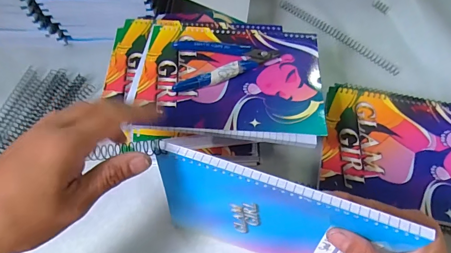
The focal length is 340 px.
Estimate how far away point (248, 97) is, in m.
0.363
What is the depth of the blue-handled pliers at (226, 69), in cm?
38.0
